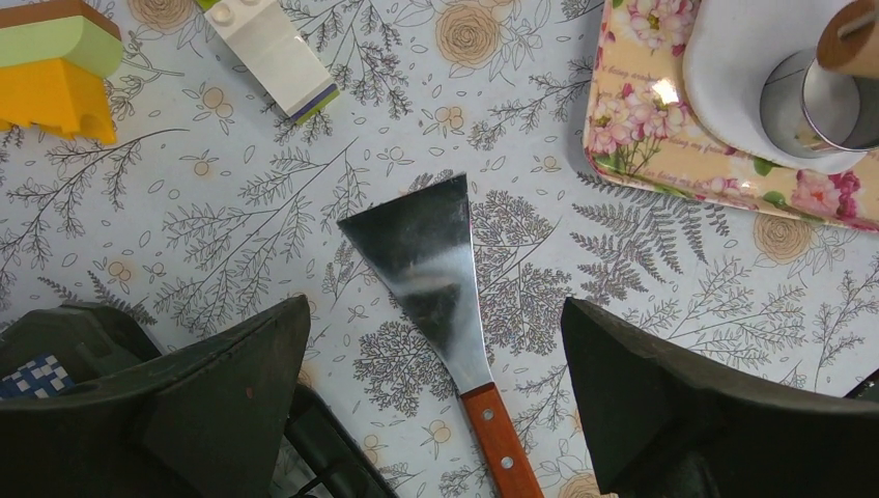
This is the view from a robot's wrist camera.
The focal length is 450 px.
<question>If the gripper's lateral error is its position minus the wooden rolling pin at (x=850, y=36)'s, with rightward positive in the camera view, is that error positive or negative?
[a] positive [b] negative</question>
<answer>b</answer>
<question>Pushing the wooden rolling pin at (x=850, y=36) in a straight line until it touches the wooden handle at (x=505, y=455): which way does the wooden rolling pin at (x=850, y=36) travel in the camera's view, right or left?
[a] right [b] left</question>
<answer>b</answer>
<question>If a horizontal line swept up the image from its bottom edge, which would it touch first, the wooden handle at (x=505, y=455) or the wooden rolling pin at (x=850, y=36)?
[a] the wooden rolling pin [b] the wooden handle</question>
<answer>b</answer>
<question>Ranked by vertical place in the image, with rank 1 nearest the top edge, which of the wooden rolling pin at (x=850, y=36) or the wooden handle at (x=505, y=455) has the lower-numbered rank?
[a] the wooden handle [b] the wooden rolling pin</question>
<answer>b</answer>
